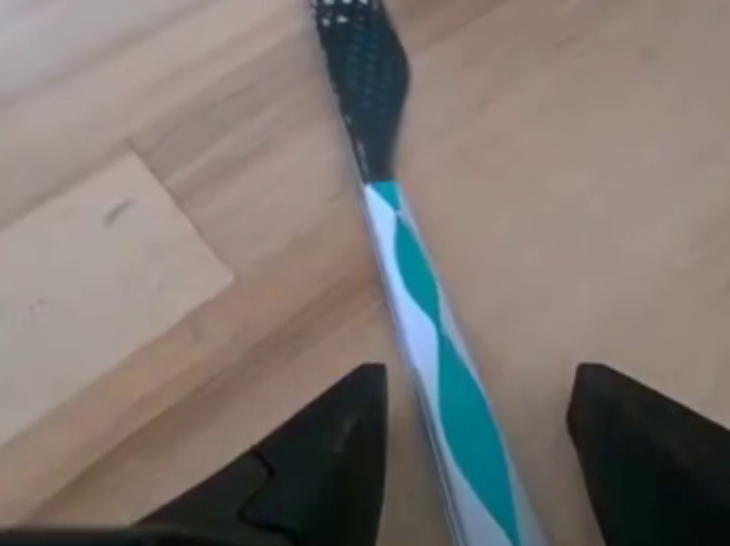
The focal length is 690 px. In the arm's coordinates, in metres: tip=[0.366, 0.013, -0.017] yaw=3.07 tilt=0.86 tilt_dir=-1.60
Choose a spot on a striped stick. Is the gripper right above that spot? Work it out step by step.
Striped stick: pixel (430, 307)
Spot straight below the gripper: (487, 401)
Offset right in the picture: about -0.009 m
Offset up in the picture: about 0.008 m
Picture right, in the arm's axes = (cos(yaw), sin(yaw)) = (cos(3.07), sin(3.07)) = (-0.997, 0.072)
Picture up, in the arm's axes = (-sin(yaw), cos(yaw)) = (-0.072, -0.997)
Move = offset right * picture right + offset up * picture up = -0.009 * (-0.997, 0.072) + 0.008 * (-0.072, -0.997) = (0.008, -0.009) m
Target = tip + move = (0.366, 0.013) + (0.008, -0.009) = (0.374, 0.004) m
Distance to move = sqrt(0.008^2 + (-0.009)^2) = 0.012 m
Lined up (within 0.02 m)? 0.012 < 0.02, so yes
